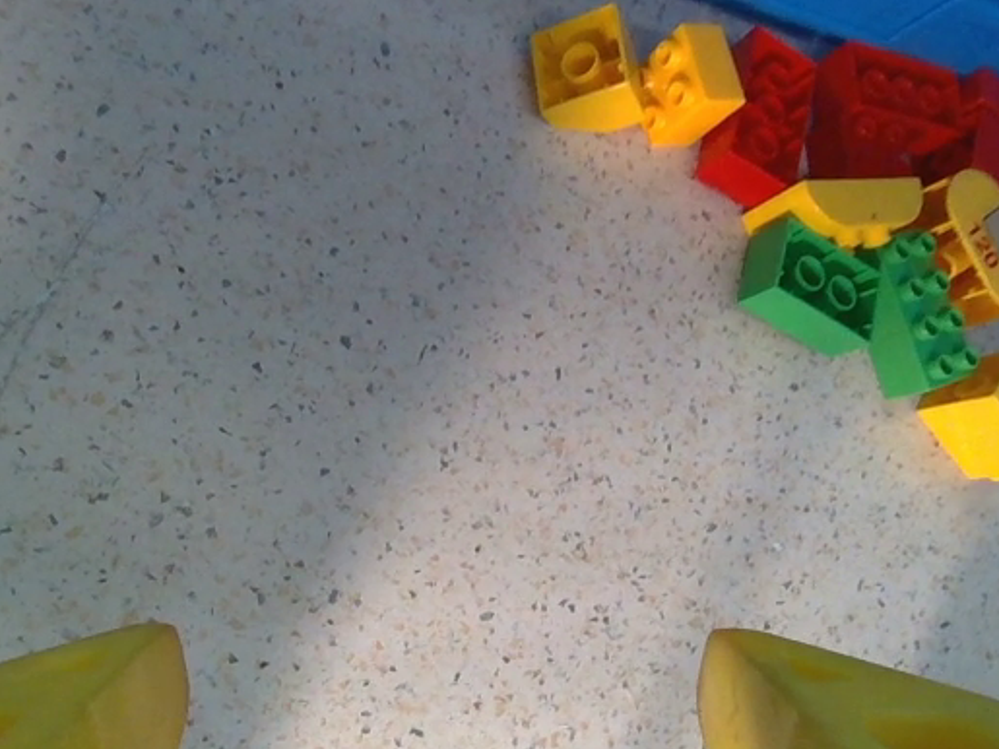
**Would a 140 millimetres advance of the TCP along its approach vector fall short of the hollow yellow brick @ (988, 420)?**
Yes

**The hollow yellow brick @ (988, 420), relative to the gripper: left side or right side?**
Right

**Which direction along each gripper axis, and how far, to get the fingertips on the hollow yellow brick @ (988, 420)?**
Right 212 millimetres, down 69 millimetres, forward 190 millimetres

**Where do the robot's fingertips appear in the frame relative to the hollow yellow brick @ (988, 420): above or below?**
Below

